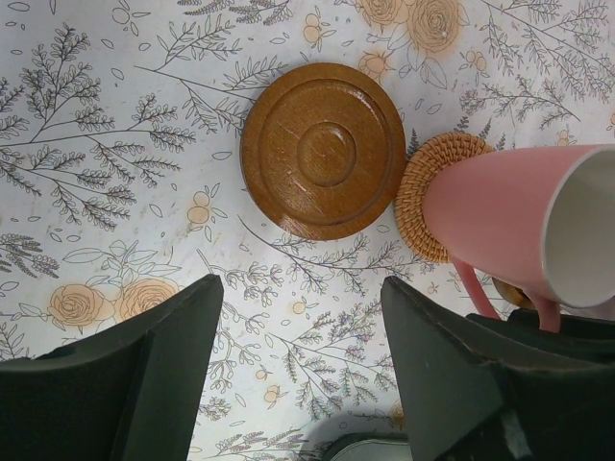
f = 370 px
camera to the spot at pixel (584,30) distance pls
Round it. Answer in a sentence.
The camera sees the spot at pixel (584,30) at a depth of 29cm.

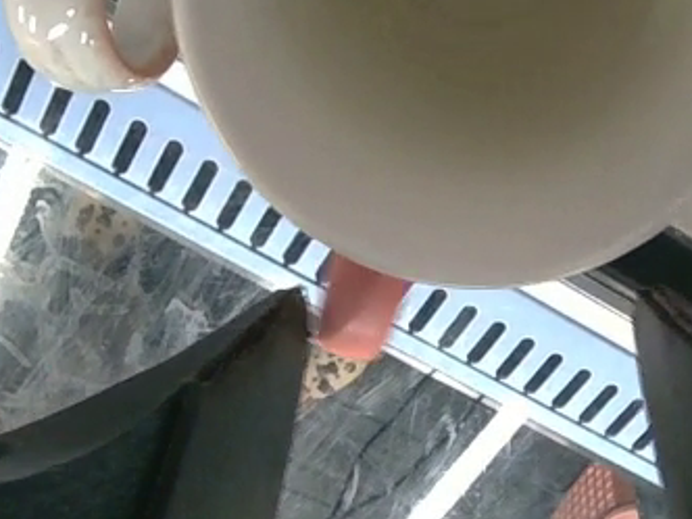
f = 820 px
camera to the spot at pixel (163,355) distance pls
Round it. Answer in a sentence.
The camera sees the spot at pixel (163,355) at a depth of 27cm.

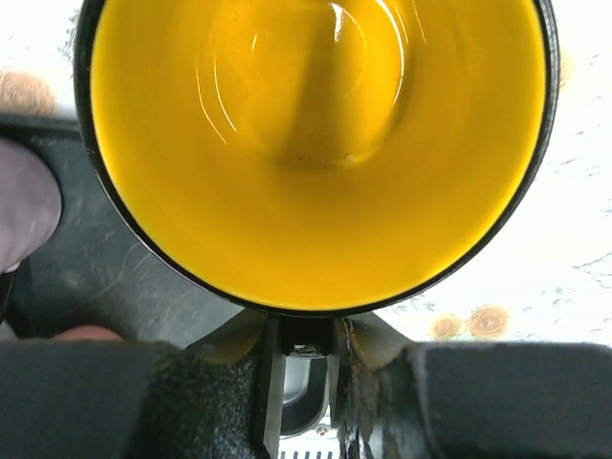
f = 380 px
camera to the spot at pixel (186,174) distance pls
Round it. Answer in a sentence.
The camera sees the spot at pixel (186,174) at a depth of 10cm.

